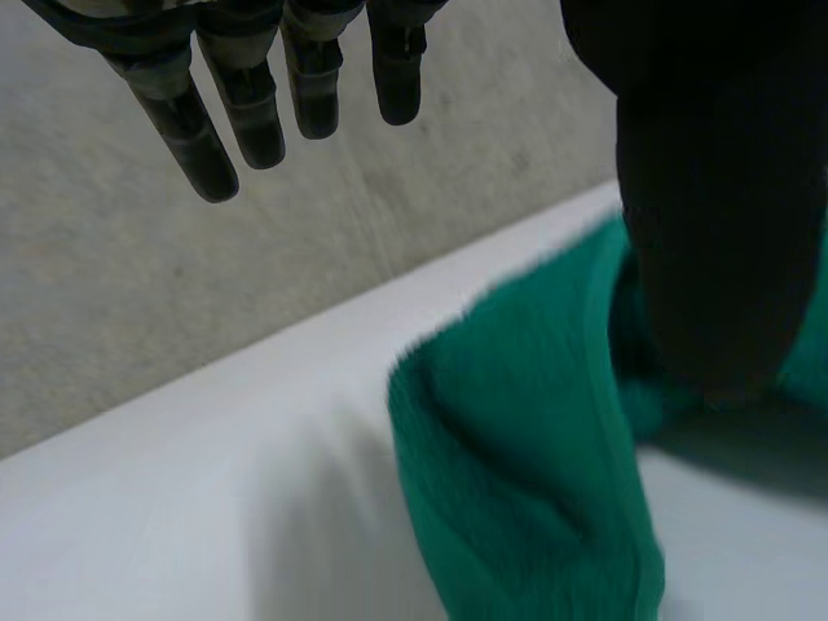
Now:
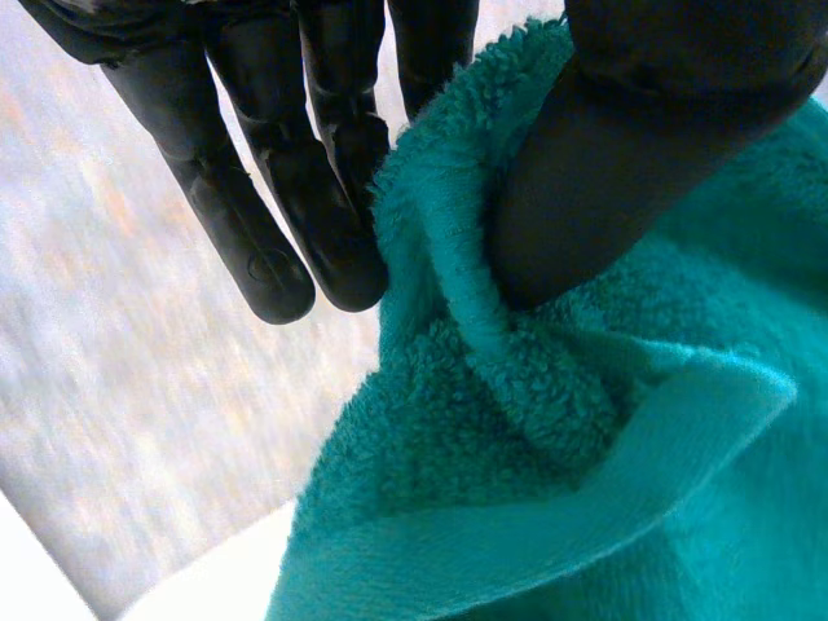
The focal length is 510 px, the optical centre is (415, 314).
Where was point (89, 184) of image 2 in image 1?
out of view
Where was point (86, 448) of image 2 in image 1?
out of view
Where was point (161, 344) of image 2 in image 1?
out of view
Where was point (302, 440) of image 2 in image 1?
[145, 314]
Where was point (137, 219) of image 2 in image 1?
out of view
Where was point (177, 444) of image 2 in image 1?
out of view
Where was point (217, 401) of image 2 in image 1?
[19, 244]
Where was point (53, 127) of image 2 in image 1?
out of view
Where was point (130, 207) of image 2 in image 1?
out of view
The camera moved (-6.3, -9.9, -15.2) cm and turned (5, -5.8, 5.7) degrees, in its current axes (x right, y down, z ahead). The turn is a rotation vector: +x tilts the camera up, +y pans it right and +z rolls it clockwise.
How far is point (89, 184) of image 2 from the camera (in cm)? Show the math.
Match in image 1: out of view, so can't triangulate
Estimated depth ~ 58.8 cm
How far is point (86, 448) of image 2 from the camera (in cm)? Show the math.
Match in image 1: out of view, so can't triangulate
Estimated depth ~ 60.1 cm
